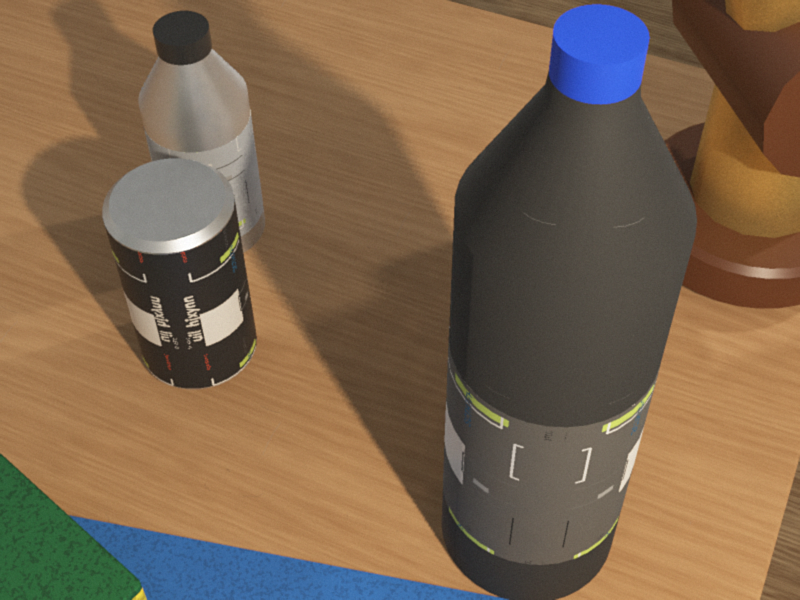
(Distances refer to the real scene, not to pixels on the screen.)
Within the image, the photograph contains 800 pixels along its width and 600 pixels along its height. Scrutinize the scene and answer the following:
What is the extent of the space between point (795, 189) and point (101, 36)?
50.3 cm

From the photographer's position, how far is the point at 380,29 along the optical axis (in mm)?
877

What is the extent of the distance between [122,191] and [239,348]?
0.113 m

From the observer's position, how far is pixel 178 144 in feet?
2.164

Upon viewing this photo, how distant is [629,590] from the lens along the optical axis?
0.593 m

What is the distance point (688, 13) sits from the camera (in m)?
0.644

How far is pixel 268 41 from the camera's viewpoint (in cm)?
86.9

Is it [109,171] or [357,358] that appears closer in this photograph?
[357,358]

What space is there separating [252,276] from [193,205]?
0.446ft

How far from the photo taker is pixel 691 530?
0.614m

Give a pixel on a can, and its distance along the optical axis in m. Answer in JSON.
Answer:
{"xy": [182, 271], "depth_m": 0.591}

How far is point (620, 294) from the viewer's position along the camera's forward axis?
0.408 meters

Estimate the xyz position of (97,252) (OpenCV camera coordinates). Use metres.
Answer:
(-0.187, -0.029, 0.739)

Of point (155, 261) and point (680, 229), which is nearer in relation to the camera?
point (680, 229)

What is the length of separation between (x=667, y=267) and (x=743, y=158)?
27.3 centimetres

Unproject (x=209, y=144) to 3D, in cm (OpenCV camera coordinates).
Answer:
(-10.5, -8.6, 66.1)

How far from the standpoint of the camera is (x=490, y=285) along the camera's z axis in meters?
0.423

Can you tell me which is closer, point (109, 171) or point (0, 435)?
point (0, 435)
